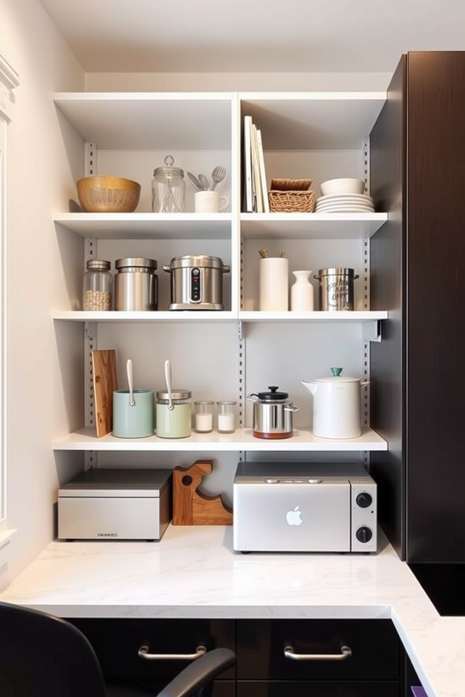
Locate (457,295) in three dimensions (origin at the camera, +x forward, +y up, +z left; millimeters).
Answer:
(1390, 145, -616)

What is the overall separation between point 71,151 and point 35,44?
0.36 metres

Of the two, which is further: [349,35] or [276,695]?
[349,35]

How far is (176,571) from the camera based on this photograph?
1.40m

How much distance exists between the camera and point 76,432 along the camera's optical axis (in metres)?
1.78

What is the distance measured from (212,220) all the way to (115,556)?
1.06 metres

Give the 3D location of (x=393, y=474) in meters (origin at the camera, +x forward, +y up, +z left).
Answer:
(1.50, -0.37, -0.48)

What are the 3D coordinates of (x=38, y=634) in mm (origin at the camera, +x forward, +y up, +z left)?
(821, -464, 314)

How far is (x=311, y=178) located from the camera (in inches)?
74.8

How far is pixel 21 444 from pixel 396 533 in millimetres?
1092

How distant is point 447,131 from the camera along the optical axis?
4.54 ft

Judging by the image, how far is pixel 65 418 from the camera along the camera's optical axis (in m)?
1.71

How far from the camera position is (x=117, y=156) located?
6.28 feet

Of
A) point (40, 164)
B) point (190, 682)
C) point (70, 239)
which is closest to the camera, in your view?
point (190, 682)

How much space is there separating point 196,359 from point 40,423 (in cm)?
62

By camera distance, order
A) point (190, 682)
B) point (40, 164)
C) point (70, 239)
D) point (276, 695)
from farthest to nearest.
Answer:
point (70, 239) > point (40, 164) > point (276, 695) > point (190, 682)

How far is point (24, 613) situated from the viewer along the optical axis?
81 centimetres

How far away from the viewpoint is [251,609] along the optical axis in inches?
47.9

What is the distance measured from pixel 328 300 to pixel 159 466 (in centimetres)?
88

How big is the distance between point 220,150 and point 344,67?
0.53 m

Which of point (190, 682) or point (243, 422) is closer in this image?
point (190, 682)

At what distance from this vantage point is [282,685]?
126 cm

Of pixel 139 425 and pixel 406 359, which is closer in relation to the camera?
pixel 406 359
